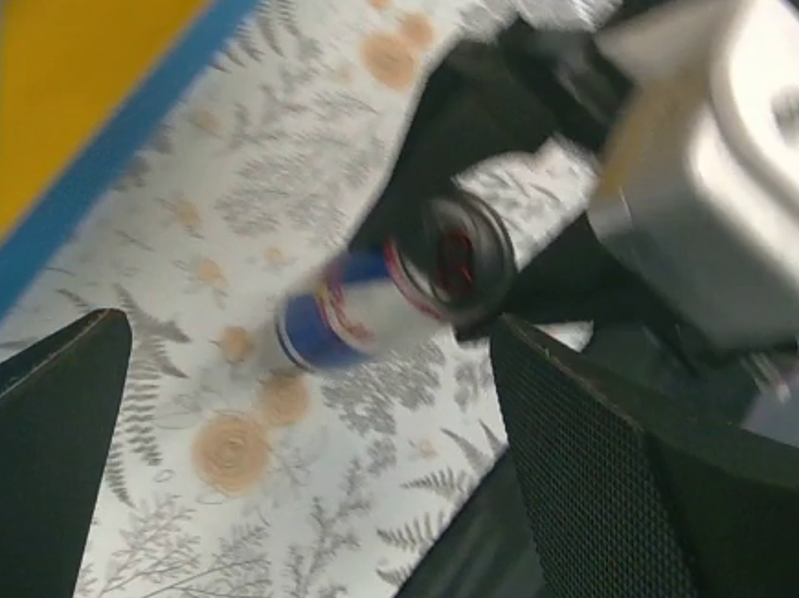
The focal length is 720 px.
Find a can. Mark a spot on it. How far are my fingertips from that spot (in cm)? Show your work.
Where the fingertips would meet: pixel (304, 325), depth ≈ 14.9 cm
Can: pixel (375, 303), depth ≈ 27.3 cm
Ahead = object depth - fingertip depth = 27.3 - 14.9 = 12.4 cm
Right of the fingertips ≈ 2.6 cm
Down from the fingertips ≈ 0.7 cm
Total distance = √(ahead² + right² + down²) = √(12.4² + 2.6² + 0.7²) = 12.7 cm
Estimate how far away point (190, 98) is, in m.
0.43
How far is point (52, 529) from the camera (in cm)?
10.8
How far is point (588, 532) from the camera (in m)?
0.10
